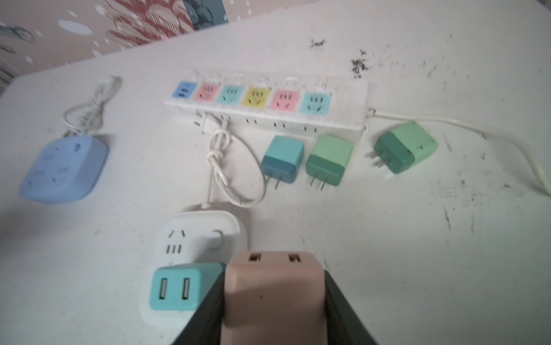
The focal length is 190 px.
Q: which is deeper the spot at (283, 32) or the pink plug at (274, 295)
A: The spot at (283, 32)
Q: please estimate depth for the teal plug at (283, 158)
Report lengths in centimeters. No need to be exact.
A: 23 cm
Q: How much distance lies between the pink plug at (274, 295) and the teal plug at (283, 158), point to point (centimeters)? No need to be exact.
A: 16 cm
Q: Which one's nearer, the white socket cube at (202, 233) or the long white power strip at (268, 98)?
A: The white socket cube
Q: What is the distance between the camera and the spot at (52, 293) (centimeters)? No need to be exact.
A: 23 cm
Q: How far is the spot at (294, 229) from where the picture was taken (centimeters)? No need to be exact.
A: 21 cm
